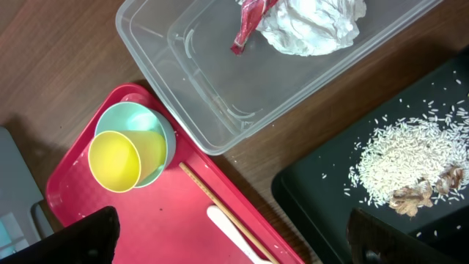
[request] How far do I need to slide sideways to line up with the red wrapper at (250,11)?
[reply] 2.0 cm right
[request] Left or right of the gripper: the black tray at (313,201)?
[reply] right
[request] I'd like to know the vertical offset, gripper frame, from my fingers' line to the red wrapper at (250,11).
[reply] 8.4 cm up
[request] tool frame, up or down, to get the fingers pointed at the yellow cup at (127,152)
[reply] down
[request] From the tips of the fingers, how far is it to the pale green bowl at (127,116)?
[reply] about 30.2 cm
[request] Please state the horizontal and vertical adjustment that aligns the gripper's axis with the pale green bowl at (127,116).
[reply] 15.5 cm left, then 5.3 cm down
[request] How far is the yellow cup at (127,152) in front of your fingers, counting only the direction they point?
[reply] about 20.1 cm
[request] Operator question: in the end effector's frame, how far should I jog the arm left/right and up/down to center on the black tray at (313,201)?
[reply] 10.7 cm right, then 14.4 cm down
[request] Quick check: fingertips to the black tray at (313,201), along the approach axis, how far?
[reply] about 17.8 cm
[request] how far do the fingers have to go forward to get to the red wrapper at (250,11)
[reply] about 24.5 cm
